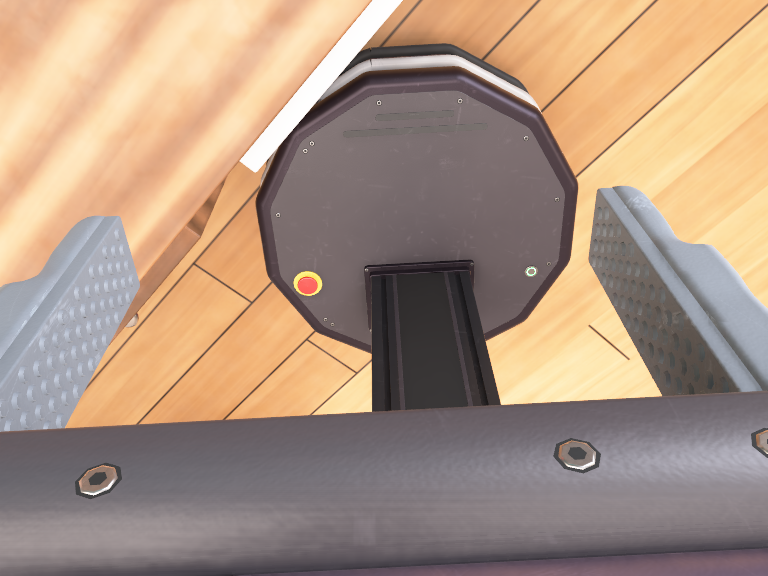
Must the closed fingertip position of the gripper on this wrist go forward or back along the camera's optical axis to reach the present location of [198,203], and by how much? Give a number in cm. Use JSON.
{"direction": "forward", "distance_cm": 31.9}

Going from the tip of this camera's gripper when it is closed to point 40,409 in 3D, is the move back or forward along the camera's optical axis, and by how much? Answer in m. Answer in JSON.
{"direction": "back", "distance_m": 0.046}

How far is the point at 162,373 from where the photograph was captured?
156.1cm

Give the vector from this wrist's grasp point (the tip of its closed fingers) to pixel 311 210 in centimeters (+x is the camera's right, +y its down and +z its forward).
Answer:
(-10.8, -10.9, 89.7)

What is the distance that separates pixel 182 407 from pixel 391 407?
0.931 m

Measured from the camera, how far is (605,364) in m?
1.576

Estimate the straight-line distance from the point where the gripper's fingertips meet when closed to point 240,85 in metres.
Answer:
0.312

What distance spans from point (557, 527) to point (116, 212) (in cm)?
47.6

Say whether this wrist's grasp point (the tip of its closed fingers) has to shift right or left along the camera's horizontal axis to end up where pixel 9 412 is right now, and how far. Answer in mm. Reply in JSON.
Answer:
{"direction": "left", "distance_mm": 55}

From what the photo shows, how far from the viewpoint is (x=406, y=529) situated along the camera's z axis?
6.4 cm

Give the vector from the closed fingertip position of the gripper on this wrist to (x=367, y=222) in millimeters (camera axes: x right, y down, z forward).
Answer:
(-21, -92, 910)

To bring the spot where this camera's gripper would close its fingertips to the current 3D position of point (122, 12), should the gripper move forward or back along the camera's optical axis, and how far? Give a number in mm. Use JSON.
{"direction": "forward", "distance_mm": 250}

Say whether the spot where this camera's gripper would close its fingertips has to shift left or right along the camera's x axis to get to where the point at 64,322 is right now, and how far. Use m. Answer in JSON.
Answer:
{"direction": "left", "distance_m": 0.054}

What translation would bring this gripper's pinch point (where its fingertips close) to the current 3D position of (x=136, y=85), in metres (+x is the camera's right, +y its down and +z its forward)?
(-0.154, -0.119, 0.273)

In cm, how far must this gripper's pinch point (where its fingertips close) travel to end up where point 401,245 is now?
93.6

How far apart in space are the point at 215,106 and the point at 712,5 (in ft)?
3.426

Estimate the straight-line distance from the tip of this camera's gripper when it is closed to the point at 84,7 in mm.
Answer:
343

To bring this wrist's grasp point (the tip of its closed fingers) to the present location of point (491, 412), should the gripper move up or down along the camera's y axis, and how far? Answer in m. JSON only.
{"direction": "down", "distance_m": 0.026}

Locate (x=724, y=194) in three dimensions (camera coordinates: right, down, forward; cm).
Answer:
(67.9, -18.6, 134.8)

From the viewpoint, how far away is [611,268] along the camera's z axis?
148 mm
